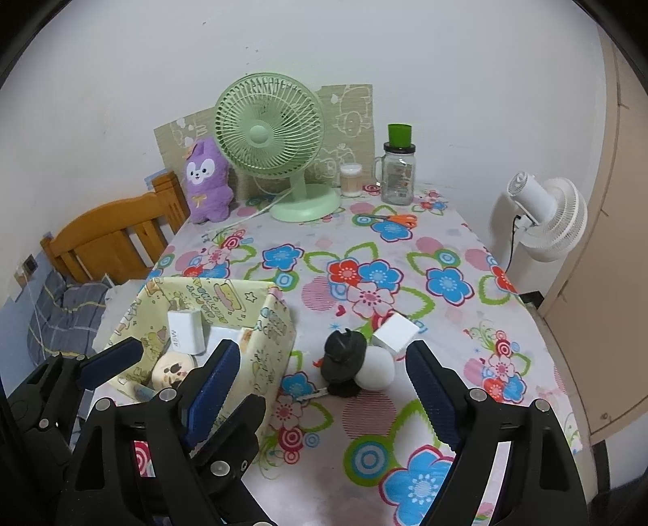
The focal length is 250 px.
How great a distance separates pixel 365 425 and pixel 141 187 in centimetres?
84.5

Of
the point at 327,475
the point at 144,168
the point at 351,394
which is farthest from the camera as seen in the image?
the point at 144,168

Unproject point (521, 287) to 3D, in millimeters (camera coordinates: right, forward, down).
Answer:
(1039, 997, 51)

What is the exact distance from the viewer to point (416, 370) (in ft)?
0.327

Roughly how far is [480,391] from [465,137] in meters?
0.736

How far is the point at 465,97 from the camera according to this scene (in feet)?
1.505

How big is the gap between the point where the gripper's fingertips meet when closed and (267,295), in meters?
0.129

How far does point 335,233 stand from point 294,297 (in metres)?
0.176

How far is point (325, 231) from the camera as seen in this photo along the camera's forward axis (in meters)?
0.494

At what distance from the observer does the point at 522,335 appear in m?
0.264

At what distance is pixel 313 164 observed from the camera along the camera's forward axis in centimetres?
61.7

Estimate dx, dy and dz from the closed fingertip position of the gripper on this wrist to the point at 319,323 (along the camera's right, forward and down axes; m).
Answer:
(-0.004, 0.202, 0.026)

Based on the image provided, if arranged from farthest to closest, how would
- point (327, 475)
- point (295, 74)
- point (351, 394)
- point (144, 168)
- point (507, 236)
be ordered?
1. point (507, 236)
2. point (144, 168)
3. point (295, 74)
4. point (351, 394)
5. point (327, 475)

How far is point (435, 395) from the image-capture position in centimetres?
7.8

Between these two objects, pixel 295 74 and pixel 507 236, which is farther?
pixel 507 236

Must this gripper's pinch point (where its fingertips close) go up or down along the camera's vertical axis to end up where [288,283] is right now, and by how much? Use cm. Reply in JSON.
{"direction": "up", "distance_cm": 2.7}

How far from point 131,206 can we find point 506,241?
1.358 meters

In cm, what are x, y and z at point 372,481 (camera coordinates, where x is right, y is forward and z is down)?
(4.9, 17.9, 19.9)

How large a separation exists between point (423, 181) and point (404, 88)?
0.908ft

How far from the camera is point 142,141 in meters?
0.507

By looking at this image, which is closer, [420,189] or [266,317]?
[266,317]

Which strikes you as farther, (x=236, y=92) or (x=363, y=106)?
(x=363, y=106)

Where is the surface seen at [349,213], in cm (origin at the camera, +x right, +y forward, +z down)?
(6.2, 54.0, -14.3)

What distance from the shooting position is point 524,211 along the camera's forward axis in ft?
1.731

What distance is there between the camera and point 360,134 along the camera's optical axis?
22.13 inches

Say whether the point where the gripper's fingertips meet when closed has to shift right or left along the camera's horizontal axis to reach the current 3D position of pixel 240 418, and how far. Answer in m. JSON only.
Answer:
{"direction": "left", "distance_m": 0.036}

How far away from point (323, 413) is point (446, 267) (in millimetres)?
300
